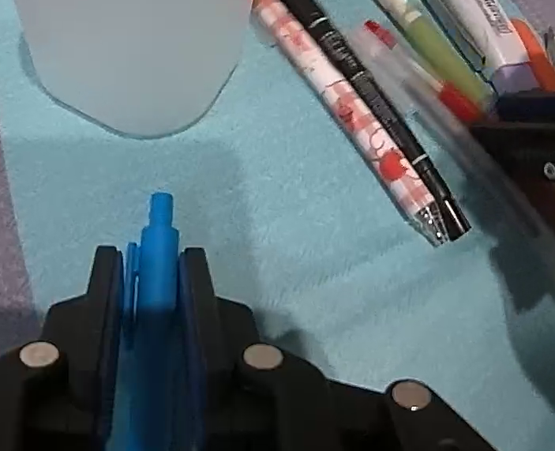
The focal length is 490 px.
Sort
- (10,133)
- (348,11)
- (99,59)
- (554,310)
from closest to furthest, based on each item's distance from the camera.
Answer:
(99,59) → (10,133) → (554,310) → (348,11)

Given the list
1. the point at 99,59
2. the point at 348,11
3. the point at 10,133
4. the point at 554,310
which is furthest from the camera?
the point at 348,11

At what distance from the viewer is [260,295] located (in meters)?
0.132

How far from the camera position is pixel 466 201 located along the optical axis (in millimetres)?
160

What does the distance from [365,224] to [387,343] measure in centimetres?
3.6

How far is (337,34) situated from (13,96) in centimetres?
11.6

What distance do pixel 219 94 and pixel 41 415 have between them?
11.3cm

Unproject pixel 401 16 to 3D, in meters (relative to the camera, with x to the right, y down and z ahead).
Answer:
(0.055, -0.082, 0.183)

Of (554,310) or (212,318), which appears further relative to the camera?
(554,310)

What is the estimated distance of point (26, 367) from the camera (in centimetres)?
7.2

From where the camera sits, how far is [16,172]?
12.8 cm

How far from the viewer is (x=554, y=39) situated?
0.204 m

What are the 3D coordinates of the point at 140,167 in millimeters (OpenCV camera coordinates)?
(-40, -17, 138)

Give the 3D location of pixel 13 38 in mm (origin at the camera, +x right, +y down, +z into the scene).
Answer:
(-93, -66, 145)

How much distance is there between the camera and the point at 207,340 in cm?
8.9

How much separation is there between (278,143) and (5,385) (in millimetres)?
110

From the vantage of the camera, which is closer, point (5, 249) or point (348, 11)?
point (5, 249)

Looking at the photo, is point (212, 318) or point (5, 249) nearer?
point (212, 318)

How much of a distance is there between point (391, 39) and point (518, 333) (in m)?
0.120

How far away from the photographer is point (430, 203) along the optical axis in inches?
5.91

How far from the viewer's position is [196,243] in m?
0.133

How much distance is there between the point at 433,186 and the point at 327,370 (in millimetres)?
66

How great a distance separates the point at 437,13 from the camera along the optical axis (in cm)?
19.6
